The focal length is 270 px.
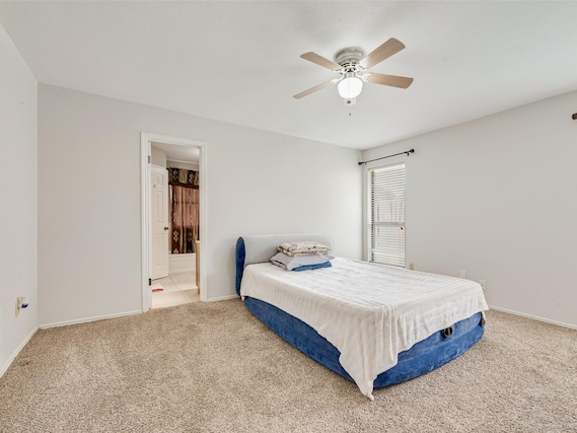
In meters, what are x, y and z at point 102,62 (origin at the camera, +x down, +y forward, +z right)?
(-1.29, 2.27, -1.55)

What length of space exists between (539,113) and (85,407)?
4665 millimetres

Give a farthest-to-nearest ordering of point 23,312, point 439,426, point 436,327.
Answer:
point 23,312
point 436,327
point 439,426

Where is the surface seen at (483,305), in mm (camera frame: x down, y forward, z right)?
(767, 2239, 1681)

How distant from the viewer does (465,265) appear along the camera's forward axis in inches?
136

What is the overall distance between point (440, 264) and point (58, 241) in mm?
4611

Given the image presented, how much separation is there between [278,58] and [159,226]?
3.97 m

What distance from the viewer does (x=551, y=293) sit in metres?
2.73

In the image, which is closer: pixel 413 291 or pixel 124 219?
pixel 413 291

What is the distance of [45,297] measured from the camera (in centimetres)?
266

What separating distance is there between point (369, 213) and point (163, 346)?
3.91 meters

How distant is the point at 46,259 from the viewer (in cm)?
266

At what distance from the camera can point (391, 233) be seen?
4603 millimetres

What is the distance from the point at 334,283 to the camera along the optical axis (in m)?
2.45

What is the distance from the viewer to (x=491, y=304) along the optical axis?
3.21 metres

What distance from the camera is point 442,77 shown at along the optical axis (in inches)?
93.8

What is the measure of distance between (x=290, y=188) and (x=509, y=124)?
2.87 m

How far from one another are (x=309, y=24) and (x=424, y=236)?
10.9ft

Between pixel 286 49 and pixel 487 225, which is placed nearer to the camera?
pixel 286 49

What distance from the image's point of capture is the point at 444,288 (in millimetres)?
2113

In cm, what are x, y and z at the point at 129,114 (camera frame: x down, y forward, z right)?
(-115, 304, -178)

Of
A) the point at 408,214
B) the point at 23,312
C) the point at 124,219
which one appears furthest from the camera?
the point at 408,214
